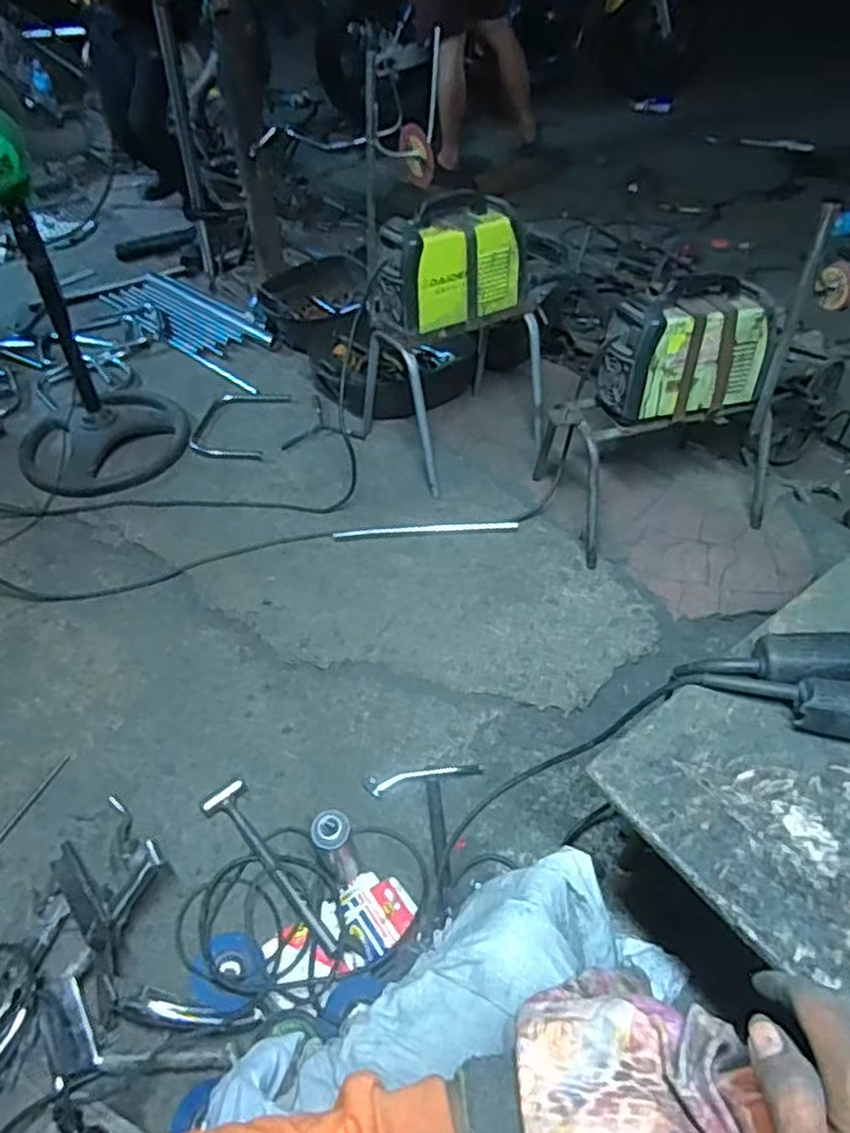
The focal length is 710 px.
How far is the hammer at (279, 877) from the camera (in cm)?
110.7
